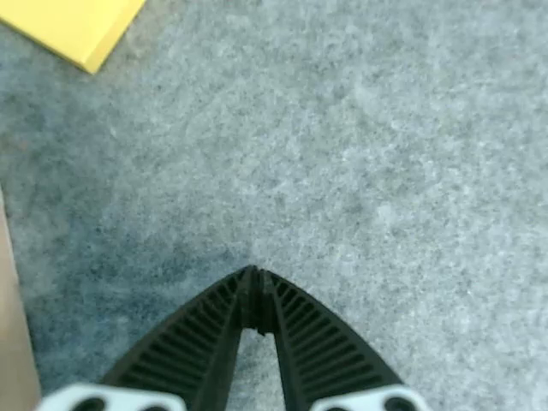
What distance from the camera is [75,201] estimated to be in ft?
0.466

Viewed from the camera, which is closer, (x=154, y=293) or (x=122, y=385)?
(x=122, y=385)

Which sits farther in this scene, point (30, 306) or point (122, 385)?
point (30, 306)

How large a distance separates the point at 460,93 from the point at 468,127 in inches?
0.51

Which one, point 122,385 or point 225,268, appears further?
point 225,268

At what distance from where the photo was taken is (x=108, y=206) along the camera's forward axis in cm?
14.1

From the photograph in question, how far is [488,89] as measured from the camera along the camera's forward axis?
142 mm

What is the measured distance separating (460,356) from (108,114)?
0.499ft

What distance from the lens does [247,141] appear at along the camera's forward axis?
0.143 meters

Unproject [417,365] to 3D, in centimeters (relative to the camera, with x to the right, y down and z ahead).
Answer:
(4.5, 5.4, 13.0)

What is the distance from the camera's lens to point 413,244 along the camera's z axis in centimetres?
13.6

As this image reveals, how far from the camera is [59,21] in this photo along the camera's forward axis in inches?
5.65

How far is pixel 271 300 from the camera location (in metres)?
0.111

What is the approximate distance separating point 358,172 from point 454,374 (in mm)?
75

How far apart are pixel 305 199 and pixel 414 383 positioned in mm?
72

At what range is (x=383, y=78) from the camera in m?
0.144

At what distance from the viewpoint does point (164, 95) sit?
146 mm

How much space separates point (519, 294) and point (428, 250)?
3.3 centimetres

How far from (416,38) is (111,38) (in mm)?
114

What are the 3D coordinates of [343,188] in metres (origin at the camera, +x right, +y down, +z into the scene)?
(0.021, -0.006, 0.139)

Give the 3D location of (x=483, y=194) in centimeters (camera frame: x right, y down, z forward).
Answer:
(7.0, -0.4, 13.7)
